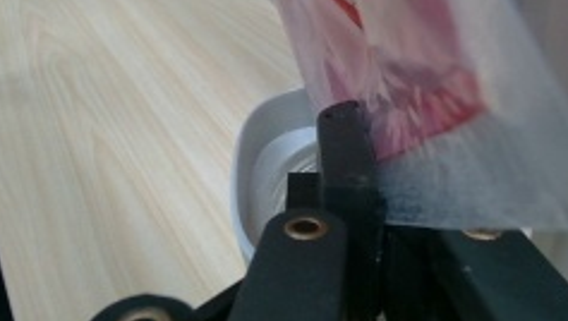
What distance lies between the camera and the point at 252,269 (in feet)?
0.23

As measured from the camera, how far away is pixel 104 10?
445mm

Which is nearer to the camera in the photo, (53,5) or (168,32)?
(168,32)

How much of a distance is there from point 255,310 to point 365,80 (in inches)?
2.08

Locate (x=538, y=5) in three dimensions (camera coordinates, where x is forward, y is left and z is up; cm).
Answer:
(14.0, -7.2, 4.4)

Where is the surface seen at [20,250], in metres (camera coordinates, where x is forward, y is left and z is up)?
(0.280, 0.135, -0.045)

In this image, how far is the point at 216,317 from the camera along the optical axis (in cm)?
6.9

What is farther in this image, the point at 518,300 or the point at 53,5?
the point at 53,5

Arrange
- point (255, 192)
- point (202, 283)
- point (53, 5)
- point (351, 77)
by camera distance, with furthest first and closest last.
1. point (53, 5)
2. point (202, 283)
3. point (255, 192)
4. point (351, 77)

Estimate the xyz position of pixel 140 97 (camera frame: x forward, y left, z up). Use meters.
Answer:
(0.356, 0.097, 0.044)

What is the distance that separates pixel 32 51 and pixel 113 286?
0.803 ft

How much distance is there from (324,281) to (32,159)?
30.6 cm

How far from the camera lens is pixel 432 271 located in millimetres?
80

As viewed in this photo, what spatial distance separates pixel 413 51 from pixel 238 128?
0.25 metres

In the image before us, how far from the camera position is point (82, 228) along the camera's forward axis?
28.4cm

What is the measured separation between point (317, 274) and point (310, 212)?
0.01 metres

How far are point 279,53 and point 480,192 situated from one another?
303mm

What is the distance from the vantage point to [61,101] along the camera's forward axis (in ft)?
1.19

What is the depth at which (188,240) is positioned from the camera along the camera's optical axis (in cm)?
27.0

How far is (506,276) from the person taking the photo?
6.7cm

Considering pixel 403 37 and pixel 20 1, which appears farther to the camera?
pixel 20 1

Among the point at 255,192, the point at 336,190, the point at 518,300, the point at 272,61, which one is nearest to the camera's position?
the point at 518,300

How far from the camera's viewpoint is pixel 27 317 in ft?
0.83
